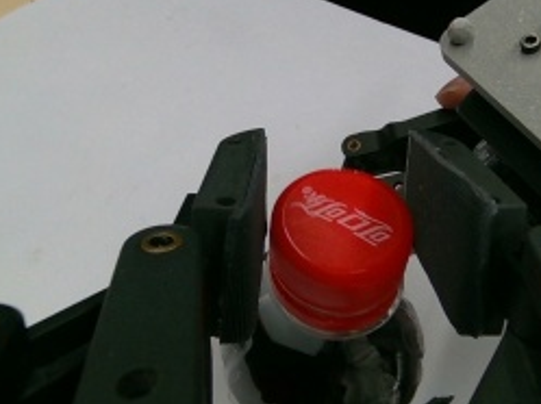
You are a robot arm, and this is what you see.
Query: Do you know how wide the red cap is?
(A) 1.1 inches
(B) 0.6 inches
(C) 2.2 inches
(D) 4.4 inches
Result: A
Query: how far away is the red cap from the camera in this shot
(A) 35.1 inches
(B) 3.8 inches
(C) 16.7 inches
(D) 7.9 inches
Result: B
